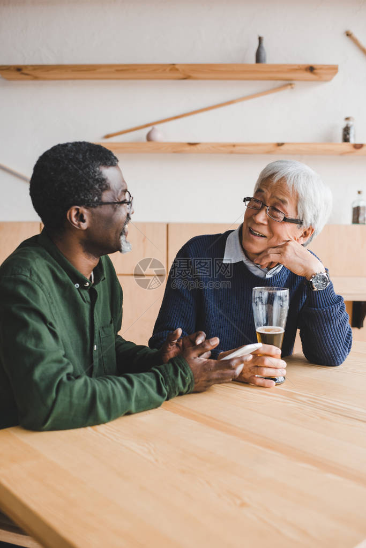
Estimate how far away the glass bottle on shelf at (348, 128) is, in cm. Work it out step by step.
Edge pixels: (348, 116), (348, 142)
Actual size ≈ 19.0 cm
Size in the image = 142 - 116 = 26 px
Focal length ≈ 450 px
Distance = focal length * actual size / size in the image = 450 * 19.0 / 26 = 328.8 cm
